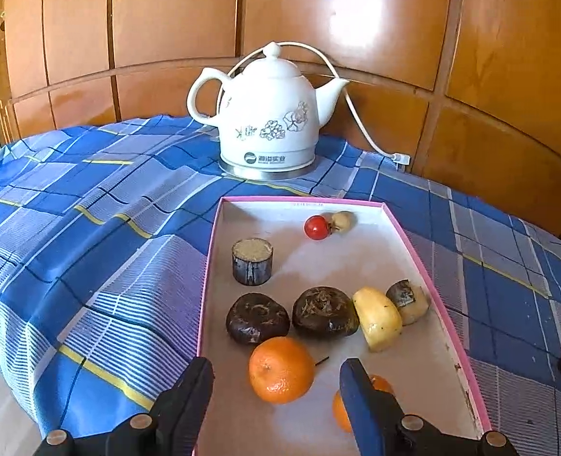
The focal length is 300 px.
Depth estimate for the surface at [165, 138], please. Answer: 56.9 centimetres
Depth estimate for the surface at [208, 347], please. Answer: 19.0 centimetres
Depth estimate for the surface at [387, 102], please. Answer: 48.9 centimetres
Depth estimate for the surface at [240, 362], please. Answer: 19.1 centimetres
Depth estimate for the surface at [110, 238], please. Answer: 27.7 centimetres
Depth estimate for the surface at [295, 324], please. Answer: 20.8 centimetres
